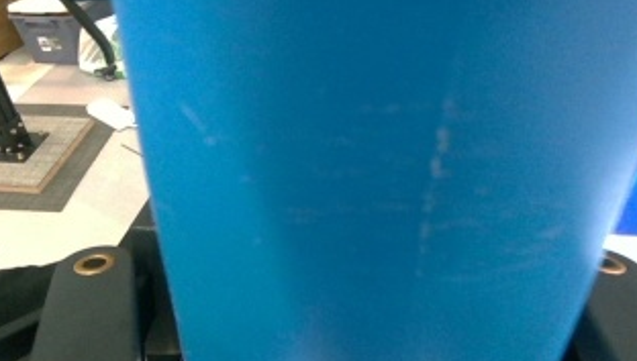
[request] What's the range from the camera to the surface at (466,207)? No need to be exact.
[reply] The surface at (466,207) sits about 46 mm away.
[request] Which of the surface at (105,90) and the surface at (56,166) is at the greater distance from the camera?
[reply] The surface at (105,90) is further.
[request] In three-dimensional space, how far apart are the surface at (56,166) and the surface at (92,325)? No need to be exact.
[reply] They're about 1769 mm apart.
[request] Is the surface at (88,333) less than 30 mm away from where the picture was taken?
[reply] no
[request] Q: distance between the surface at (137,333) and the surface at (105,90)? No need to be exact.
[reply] Estimated: 2251 mm.
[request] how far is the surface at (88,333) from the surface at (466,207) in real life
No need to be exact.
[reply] Somewhere around 53 mm.
